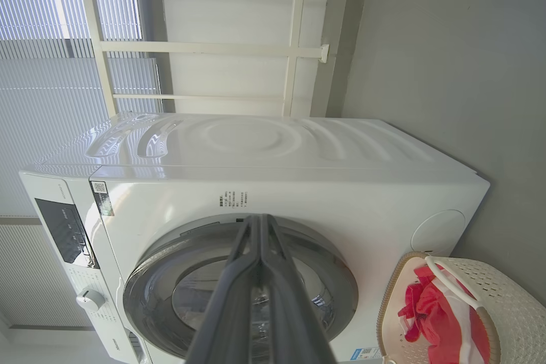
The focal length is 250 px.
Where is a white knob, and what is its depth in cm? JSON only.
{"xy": [91, 300], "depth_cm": 48.0}
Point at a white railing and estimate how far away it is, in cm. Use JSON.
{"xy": [291, 51], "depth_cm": 92.1}
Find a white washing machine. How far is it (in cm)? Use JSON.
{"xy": [145, 192], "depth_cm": 37.2}
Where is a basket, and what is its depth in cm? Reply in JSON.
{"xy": [518, 321], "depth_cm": 28.7}
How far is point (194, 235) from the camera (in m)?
0.377
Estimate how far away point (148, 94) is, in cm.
100.5
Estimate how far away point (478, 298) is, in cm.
30.9
